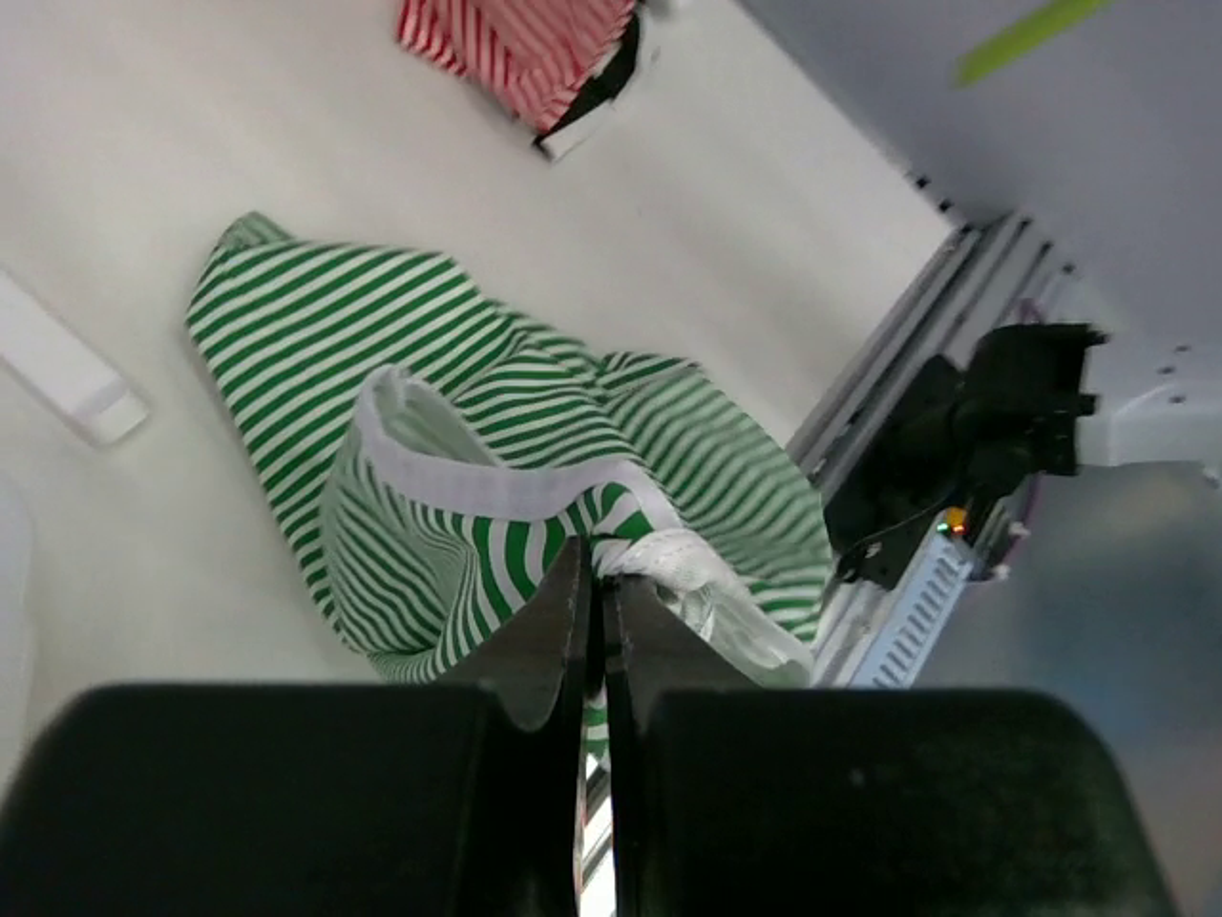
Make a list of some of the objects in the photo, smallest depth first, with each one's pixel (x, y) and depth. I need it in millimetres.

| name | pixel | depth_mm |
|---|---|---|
| white power strip | [16, 528] | 257 |
| white power strip | [77, 383] | 351 |

